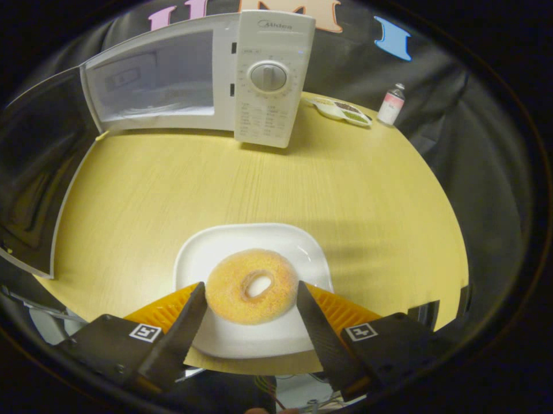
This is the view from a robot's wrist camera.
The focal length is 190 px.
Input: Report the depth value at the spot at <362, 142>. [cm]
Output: In this image, the depth of the spot at <362, 142> is roughly 36.1 centimeters.
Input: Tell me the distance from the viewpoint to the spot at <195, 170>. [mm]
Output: The depth of the spot at <195, 170> is 226 millimeters.
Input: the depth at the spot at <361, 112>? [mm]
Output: In camera coordinates, the spot at <361, 112> has a depth of 478 millimeters.
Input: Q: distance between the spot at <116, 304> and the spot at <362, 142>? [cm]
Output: Between the spot at <116, 304> and the spot at <362, 142>, the distance is 51.4 centimeters.
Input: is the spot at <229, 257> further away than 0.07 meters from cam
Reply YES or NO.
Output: YES
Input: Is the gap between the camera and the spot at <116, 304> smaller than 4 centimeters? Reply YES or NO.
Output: NO
